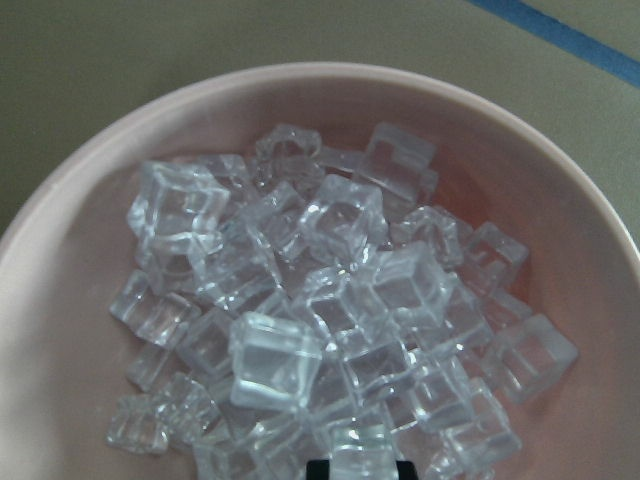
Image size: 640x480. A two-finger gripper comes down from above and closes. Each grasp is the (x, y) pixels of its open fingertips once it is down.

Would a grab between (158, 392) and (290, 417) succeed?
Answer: No

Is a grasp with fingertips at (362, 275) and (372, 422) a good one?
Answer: No

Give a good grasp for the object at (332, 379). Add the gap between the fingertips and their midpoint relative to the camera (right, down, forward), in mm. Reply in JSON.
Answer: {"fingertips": [[217, 345], [355, 362]], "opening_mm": 47, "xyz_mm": [-12, 38, 154]}

